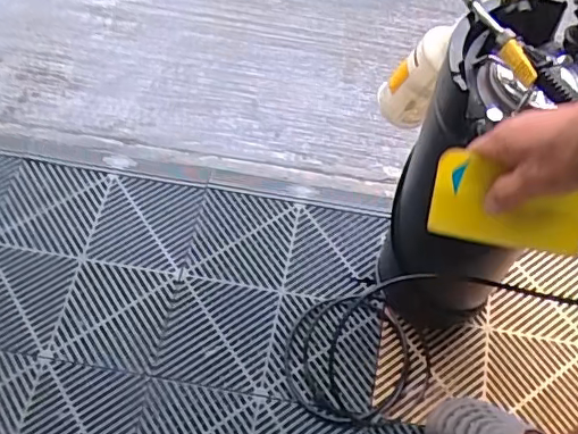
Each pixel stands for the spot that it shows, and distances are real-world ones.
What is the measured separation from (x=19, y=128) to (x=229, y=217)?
0.535 m

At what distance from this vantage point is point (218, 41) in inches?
62.96

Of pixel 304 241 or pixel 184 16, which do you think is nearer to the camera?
pixel 304 241

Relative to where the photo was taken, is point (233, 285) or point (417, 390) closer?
point (417, 390)

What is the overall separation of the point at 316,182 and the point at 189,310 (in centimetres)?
36.9

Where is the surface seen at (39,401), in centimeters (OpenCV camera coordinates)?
(-43.3, 32.1, 111.9)

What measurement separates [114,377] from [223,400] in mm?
200

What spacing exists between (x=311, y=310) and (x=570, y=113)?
798mm

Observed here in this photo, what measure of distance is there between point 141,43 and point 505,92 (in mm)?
1140

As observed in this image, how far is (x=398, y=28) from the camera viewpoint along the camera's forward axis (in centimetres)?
159.1

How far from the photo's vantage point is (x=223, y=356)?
1.137 m

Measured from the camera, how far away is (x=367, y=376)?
43.89 inches

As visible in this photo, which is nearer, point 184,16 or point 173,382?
point 173,382

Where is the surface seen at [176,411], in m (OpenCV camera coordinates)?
(-0.194, 0.338, 1.105)

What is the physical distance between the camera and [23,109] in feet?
4.819

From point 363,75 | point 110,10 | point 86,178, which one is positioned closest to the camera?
point 86,178

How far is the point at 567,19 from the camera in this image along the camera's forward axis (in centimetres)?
75.5

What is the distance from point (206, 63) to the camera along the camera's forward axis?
5.083 feet

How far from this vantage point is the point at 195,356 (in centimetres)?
114.9

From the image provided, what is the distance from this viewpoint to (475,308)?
108.6 centimetres

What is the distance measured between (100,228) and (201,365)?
35.8cm

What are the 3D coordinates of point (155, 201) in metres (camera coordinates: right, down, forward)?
(-0.275, -0.031, 1.311)

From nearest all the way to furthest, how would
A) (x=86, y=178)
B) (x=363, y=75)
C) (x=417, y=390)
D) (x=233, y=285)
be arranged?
1. (x=417, y=390)
2. (x=233, y=285)
3. (x=86, y=178)
4. (x=363, y=75)
